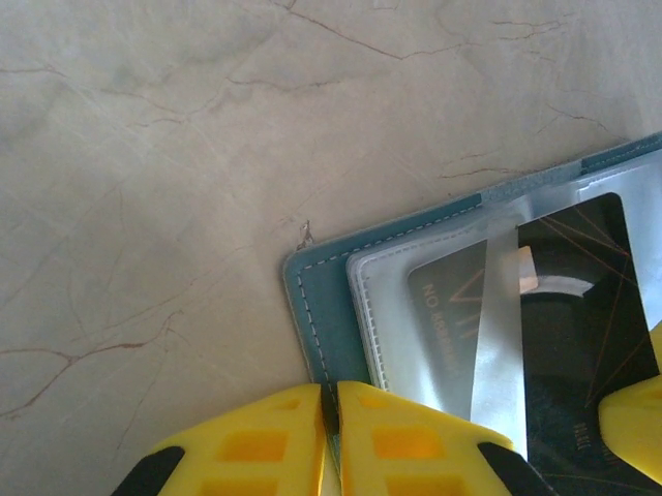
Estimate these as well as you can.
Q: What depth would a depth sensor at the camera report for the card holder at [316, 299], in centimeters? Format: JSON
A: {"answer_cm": 8.9}
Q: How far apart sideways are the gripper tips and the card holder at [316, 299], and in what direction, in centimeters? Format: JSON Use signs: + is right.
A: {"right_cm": -0.3}
